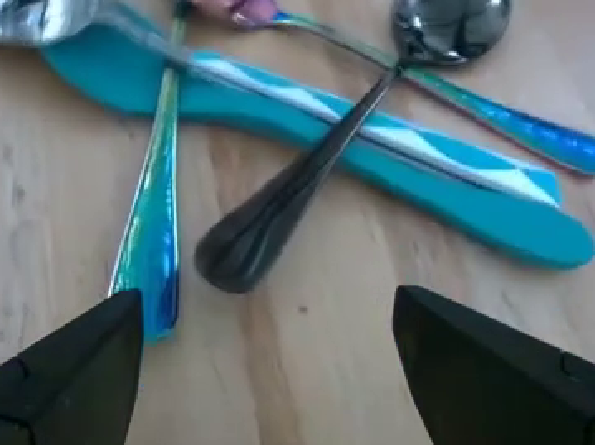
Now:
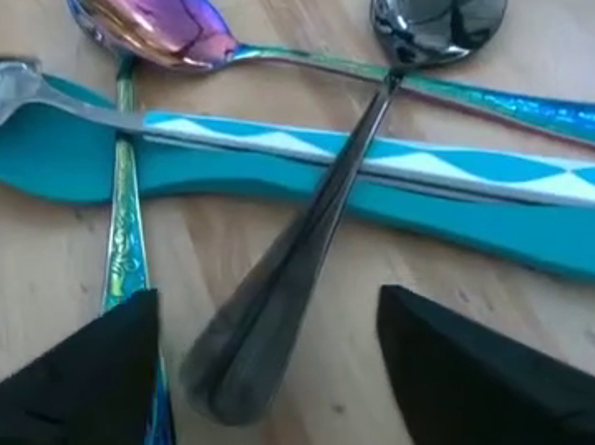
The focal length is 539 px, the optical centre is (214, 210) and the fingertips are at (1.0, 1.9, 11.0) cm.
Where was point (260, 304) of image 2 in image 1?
[258, 216]
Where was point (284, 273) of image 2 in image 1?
[284, 196]
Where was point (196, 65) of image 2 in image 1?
[243, 20]
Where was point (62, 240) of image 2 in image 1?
[105, 140]
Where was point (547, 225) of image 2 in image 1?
[491, 207]
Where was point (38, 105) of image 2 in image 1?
[105, 24]
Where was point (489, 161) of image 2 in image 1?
[459, 148]
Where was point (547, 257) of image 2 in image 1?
[485, 230]
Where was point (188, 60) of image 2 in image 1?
[238, 14]
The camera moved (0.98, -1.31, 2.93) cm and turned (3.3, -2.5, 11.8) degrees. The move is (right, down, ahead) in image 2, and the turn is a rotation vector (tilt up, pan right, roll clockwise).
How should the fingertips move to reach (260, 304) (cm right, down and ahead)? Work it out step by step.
In image 1: (258, 216)
Lens distortion: small
Without the rotation = (258, 216) rotated by (-3.3, 2.5, -11.8) degrees = (285, 235)
Disparity in y = 235 - 304 = -69 px
Pixels from centre = 235 - 210 = 25 px
Depth = (focal length * move down - pixels from centre * move ahead) / disparity = (539 * (-1.31) - 25 * 2.93) / (-69) = (-706.09 - 73.25) / (-69) = -779.34 / (-69) = 11.3 cm
Right of the camera = (x - centre x) * depth / focal length = (260 - 214) * 11.3 / 539 = 1.0 cm
Down from the camera = (y - centre y) * depth / focal length = (304 - 210) * 11.3 / 539 = 2.0 cm
From the fingertips = (right, down, depth) - fingertips = (1.0, 2.0, 11.3) - (1.0, 1.9, 11.0) = (0.0, 0.1, 0.3) cm
Between the fingers? yes
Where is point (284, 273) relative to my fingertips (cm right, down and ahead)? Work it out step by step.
In image 1: (284, 196)
Lens distortion: small
Without the rotation = (284, 196) rotated by (-3.3, 2.5, -11.8) degrees = (307, 210)
Disparity in y = 210 - 273 = -63 px
Pixels from centre = 210 - 210 = 0 px
Depth = (focal length * move down - pixels from centre * move ahead) / disparity = (539 * (-1.31) - 0 * 2.93) / (-63) = (-706.09 - 0) / (-63) = -706.09 / (-63) = 11.2 cm
Right of the camera = (x - centre x) * depth / focal length = (284 - 214) * 11.2 / 539 = 1.5 cm
Down from the camera = (y - centre y) * depth / focal length = (273 - 210) * 11.2 / 539 = 1.3 cm
From the fingertips = (right, down, depth) - fingertips = (1.5, 1.3, 11.2) - (1.0, 1.9, 11.0) = (0.5, -0.6, 0.2) cm
Between the fingers? yes
